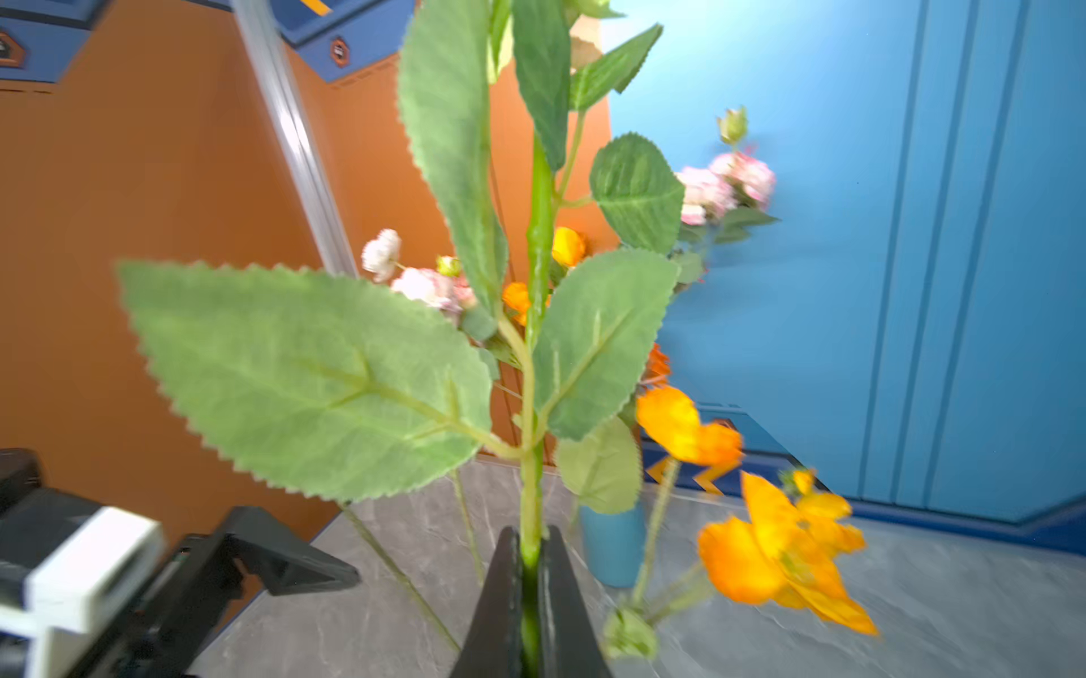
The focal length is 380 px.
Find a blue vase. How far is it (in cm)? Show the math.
Pixel: (612, 535)
Edges: (584, 549), (645, 542)
Apparent size = sqrt((645 - 584)^2 + (549 - 542)^2) = 61 px
Actual size: about 8.5 cm
Distance from the camera = focal length * actual size / apparent size = 380 * 8.5 / 61 = 53.0 cm
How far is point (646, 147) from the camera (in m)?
0.115
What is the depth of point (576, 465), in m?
0.311
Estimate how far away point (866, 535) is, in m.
0.543
